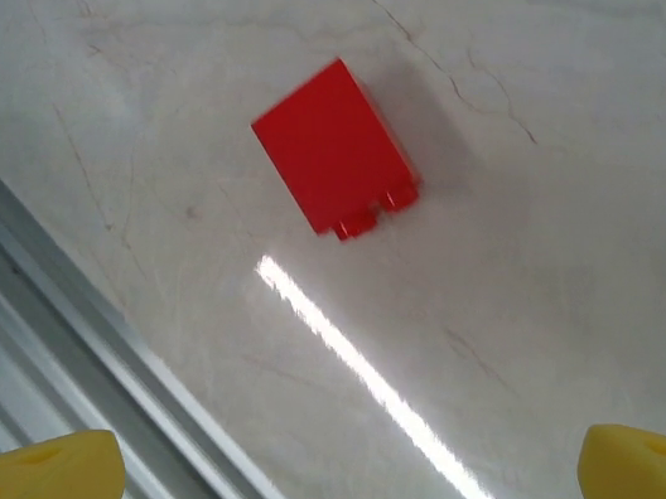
the red lego near 336,149 camera distance: 5 inches.
the surface at 87,134 z-depth: 8 inches.
farther object (the surface at 237,121 | the surface at 584,169): The surface at 237,121.
